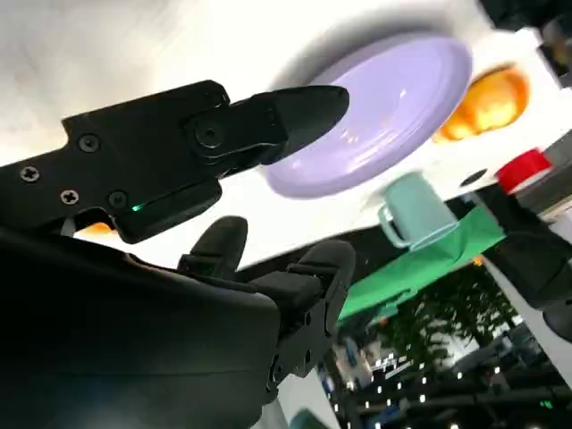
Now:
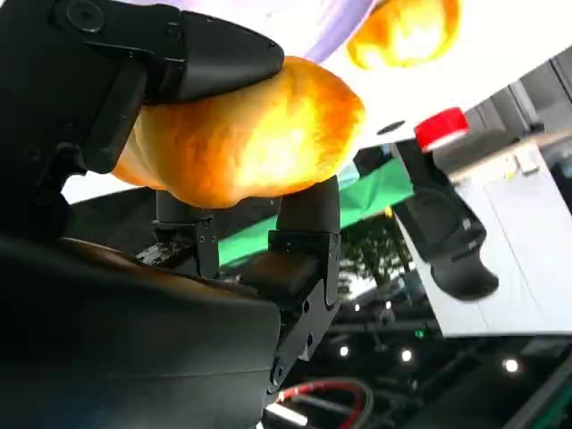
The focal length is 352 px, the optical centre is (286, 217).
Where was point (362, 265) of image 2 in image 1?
[457, 325]
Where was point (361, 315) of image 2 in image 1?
[467, 384]
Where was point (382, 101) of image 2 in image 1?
[465, 158]
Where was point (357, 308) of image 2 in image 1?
[459, 376]
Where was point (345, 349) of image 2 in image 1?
[455, 426]
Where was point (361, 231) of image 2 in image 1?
[450, 287]
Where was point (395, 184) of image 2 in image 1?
[484, 230]
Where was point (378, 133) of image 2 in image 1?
[461, 185]
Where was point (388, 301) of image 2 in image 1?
[496, 366]
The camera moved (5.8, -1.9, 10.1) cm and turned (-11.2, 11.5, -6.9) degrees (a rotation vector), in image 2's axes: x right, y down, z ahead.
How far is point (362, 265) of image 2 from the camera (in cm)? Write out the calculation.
In image 1: (457, 325)
Lens distortion: small
Corrected for the turn = (457, 325) rotated by (11.2, -11.5, 6.9) degrees = (363, 262)
Disparity in y = 262 - 265 = -3 px, too small to triangulate
Depth by eye ≈ 471.4 cm
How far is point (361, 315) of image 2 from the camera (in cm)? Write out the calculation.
In image 1: (467, 384)
Lens distortion: small
Corrected for the turn = (467, 384) rotated by (11.2, -11.5, 6.9) degrees = (362, 311)
Disparity in y = 311 - 315 = -4 px, too small to triangulate
Depth by eye ≈ 484.9 cm
